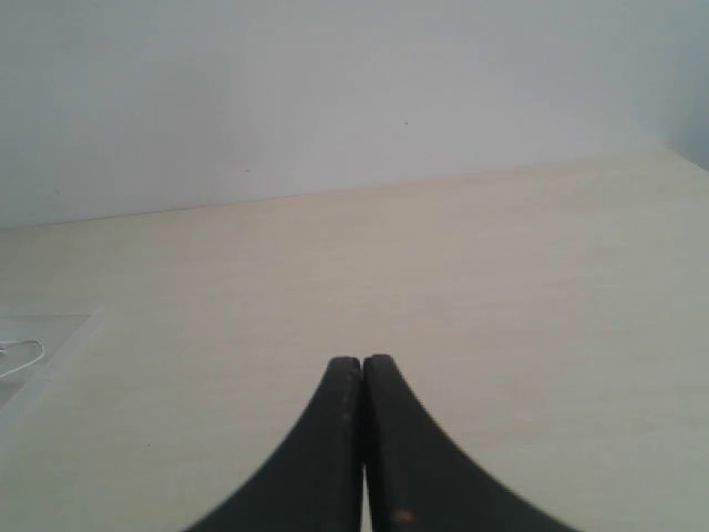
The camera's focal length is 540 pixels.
The camera sees the case located at (55, 333) at a depth of 0.496 meters.
From the case located at (55, 333) to point (293, 336) it is 0.220 meters.
distance from point (661, 294) to point (512, 252) is roughly 0.132 meters
Depth comparison of point (657, 203) and point (661, 294): the farther is point (657, 203).
The camera sees point (293, 336) at a depth of 0.458 meters.
From the lens, point (512, 252) is about 0.531 meters away.
From point (657, 203) to point (567, 501) it is 0.397 meters.
